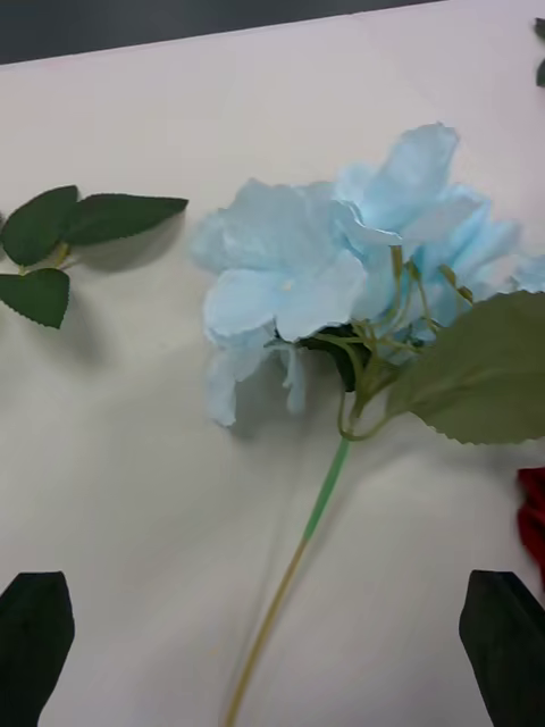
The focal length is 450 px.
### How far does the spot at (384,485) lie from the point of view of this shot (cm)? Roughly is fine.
Roughly 22 cm from the viewpoint.

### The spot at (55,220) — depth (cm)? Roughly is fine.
Somewhere near 24 cm.

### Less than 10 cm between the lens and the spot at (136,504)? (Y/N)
N

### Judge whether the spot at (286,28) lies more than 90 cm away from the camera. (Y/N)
N

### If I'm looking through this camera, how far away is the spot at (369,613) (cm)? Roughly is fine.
Looks like 19 cm.

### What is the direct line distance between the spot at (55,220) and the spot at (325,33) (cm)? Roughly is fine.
~28 cm

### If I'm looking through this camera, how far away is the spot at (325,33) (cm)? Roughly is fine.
I'd estimate 36 cm.

